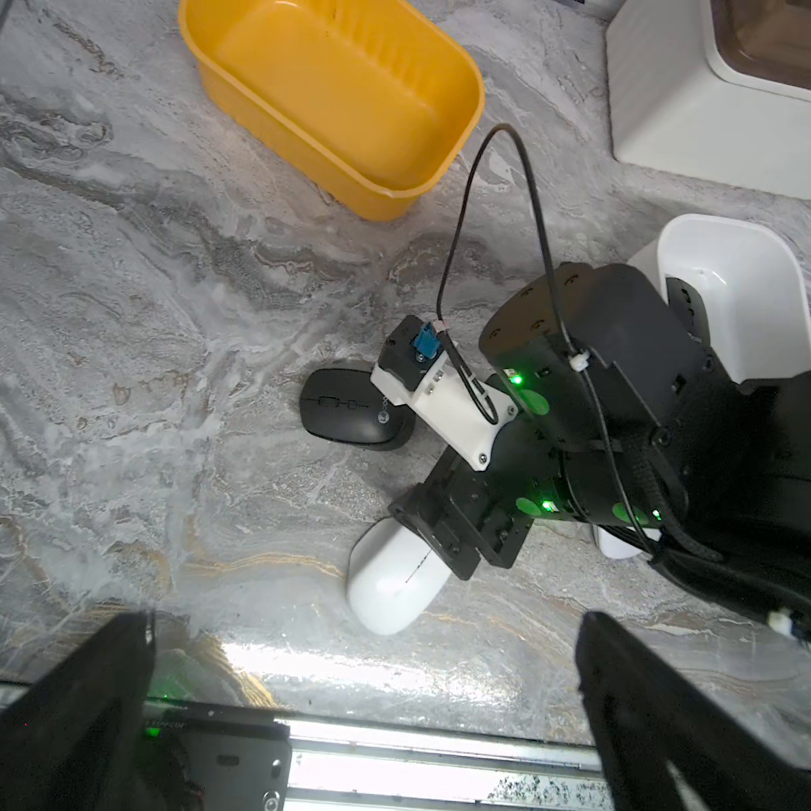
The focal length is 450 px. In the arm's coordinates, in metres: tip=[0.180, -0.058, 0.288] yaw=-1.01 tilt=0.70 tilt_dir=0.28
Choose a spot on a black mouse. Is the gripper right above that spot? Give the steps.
Black mouse: at (349, 412)
Spot straight below the gripper: (287, 528)
Gap right in the image ≈ 0.045 m
Gap up in the image ≈ 0.085 m
Image right, in the arm's axes = (cos(yaw), sin(yaw)) = (cos(-1.01), sin(-1.01)) = (0.532, -0.847)
Image up, in the arm's axes = (-sin(yaw), cos(yaw)) = (0.847, 0.532)
Move = gap right × image right + gap up × image up = 0.045 × (0.532, -0.847) + 0.085 × (0.847, 0.532) = (0.096, 0.007) m
New position = tip + move = (0.180, -0.058) + (0.096, 0.007) = (0.276, -0.051) m
Length of the move = √(0.096² + 0.007²) = 0.096 m
Lined up (within 0.02 m)? 0.096 ≥ 0.02, so no
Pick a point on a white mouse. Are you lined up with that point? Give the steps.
White mouse: at (398, 572)
Spot straight below the gripper: (287, 528)
Gap right in the image ≈ 0.082 m
Gap up in the image ≈ -0.029 m
Image right, in the arm's axes = (cos(yaw), sin(yaw)) = (cos(-1.01), sin(-1.01)) = (0.532, -0.847)
Image up, in the arm's axes = (-sin(yaw), cos(yaw)) = (0.847, 0.532)
Move = gap right × image right + gap up × image up = 0.082 × (0.532, -0.847) + (-0.029) × (0.847, 0.532) = (0.019, -0.085) m
New position = tip + move = (0.180, -0.058) + (0.019, -0.085) = (0.199, -0.143) m
Length of the move = √(0.019² + (-0.085)²) = 0.087 m
Lined up (within 0.02 m)? 0.087 ≥ 0.02, so no
